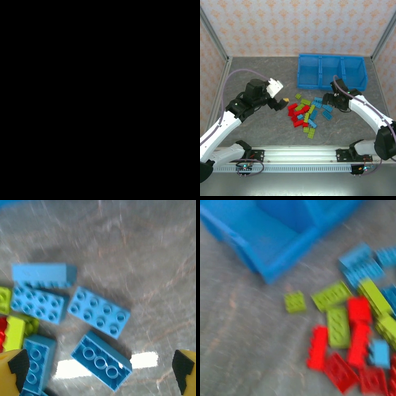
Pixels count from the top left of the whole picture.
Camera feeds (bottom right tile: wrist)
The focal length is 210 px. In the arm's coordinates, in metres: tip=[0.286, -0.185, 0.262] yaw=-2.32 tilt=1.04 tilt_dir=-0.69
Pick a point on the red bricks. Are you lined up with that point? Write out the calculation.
Red bricks: pixel (336, 359)
Spot straight below the gripper: (315, 393)
Offset right in the picture: about 0.035 m
Offset up in the picture: about 0.042 m
Picture right, in the arm's axes = (cos(yaw), sin(yaw)) = (cos(-2.32), sin(-2.32)) = (-0.681, -0.732)
Picture up, in the arm's axes = (-sin(yaw), cos(yaw)) = (0.732, -0.681)
Move = offset right * picture right + offset up * picture up = 0.035 * (-0.681, -0.732) + 0.042 * (0.732, -0.681) = (0.007, -0.054) m
Goal = tip + move = (0.286, -0.185) + (0.007, -0.054) = (0.293, -0.239) m
Distance to move = sqrt(0.007^2 + (-0.054)^2) = 0.054 m
Lined up (within 0.02 m)? 0.054 >= 0.02, so no
